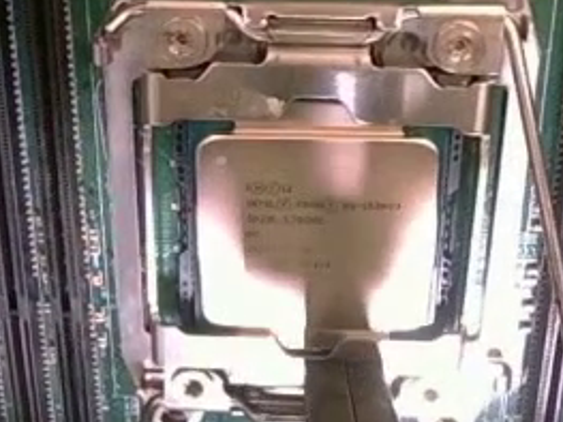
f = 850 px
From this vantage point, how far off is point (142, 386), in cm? 17.5
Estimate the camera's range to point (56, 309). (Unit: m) 0.169
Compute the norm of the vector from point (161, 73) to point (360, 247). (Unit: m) 0.047
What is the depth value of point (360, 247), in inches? 6.0
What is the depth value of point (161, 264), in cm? 16.0
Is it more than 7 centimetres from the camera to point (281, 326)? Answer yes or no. yes
